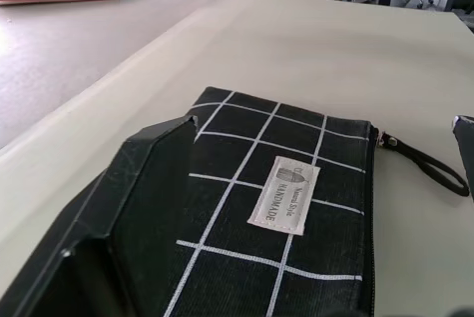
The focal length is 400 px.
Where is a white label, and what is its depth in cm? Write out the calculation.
Pixel: (283, 194)
Edges: (263, 189), (309, 201)
Span in the image = sqrt((309 - 263)^2 + (201 - 189)^2) = 48 px
Physical span ≈ 2.5 cm
Distance from the camera = focal length * physical span / span in the image = 400 * 2.5 / 48 = 20.8 cm
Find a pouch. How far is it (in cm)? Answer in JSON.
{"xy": [245, 212], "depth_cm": 19.5}
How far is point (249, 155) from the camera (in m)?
0.233
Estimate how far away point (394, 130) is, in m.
0.308
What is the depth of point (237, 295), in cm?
15.7
